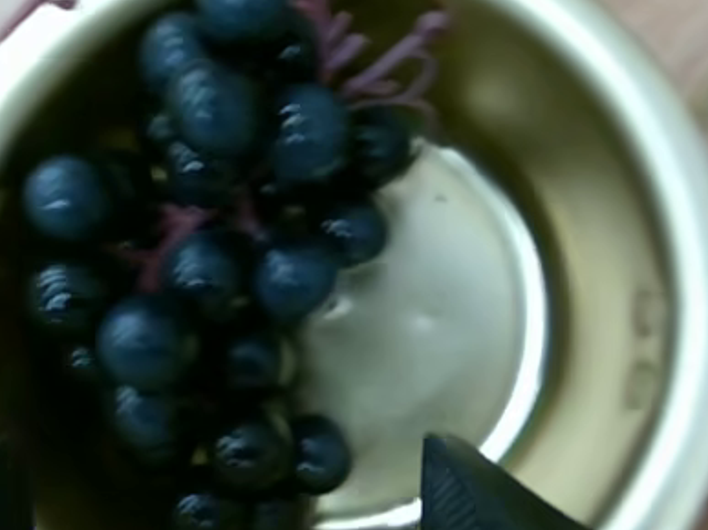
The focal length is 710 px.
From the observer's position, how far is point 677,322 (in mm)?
128

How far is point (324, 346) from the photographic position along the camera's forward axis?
20.2cm

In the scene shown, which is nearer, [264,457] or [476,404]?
[264,457]

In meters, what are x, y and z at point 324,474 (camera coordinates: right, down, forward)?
(-0.007, 0.051, 0.174)

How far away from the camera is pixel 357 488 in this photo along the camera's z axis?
0.197 metres

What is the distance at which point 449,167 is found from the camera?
208mm

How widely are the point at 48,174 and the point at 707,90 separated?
17.7cm

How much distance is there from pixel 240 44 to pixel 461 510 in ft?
0.334

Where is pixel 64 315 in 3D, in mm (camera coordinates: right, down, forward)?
(-61, 11, 145)

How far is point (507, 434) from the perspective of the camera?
0.640 ft

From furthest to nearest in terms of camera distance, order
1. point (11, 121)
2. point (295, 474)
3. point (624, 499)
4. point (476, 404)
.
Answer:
point (476, 404)
point (295, 474)
point (11, 121)
point (624, 499)

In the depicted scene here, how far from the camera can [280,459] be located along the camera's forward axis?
0.545 feet

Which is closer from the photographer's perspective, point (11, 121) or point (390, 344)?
point (11, 121)

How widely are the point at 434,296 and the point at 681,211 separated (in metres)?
0.085

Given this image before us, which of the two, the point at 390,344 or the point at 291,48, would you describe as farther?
the point at 390,344

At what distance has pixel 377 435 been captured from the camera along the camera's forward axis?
199mm

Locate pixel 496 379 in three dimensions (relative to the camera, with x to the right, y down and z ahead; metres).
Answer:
(0.039, 0.032, 0.201)

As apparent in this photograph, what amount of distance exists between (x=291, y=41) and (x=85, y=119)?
51 millimetres

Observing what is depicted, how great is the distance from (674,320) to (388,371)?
8.9 centimetres

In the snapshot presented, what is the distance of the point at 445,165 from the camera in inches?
8.21

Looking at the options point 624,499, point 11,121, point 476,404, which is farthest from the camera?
point 476,404

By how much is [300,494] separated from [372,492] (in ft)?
0.092

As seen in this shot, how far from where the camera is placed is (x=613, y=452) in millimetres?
132
